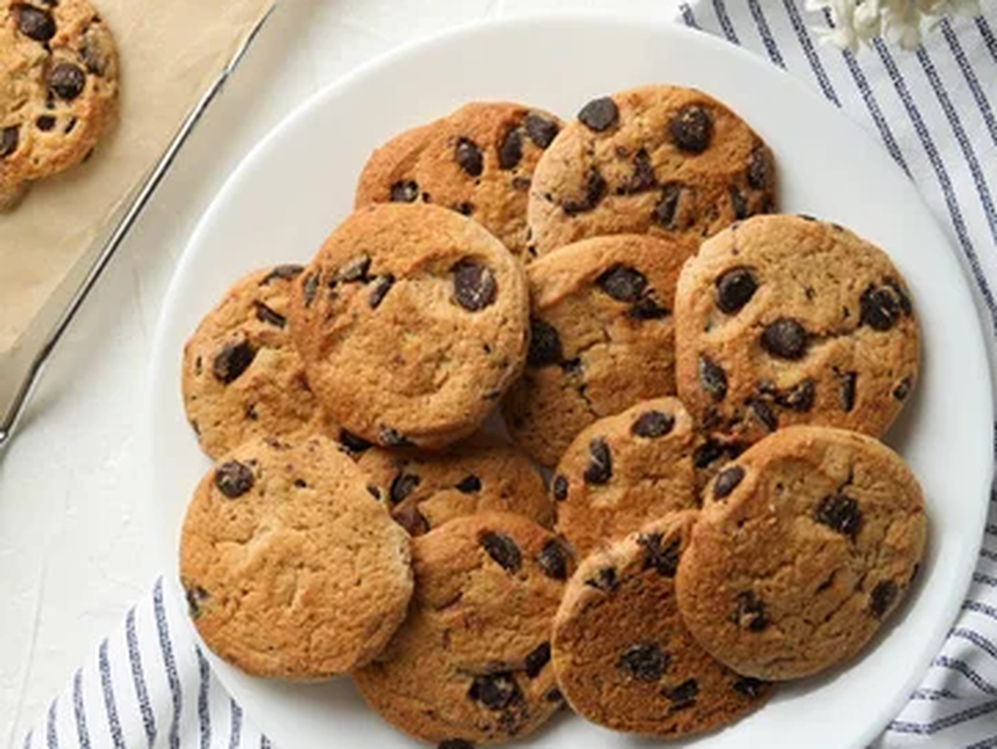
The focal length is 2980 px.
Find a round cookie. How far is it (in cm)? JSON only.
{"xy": [802, 552], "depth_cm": 79.8}
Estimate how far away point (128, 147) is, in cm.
88.0
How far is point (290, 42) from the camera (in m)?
0.88
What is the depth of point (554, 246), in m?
0.82
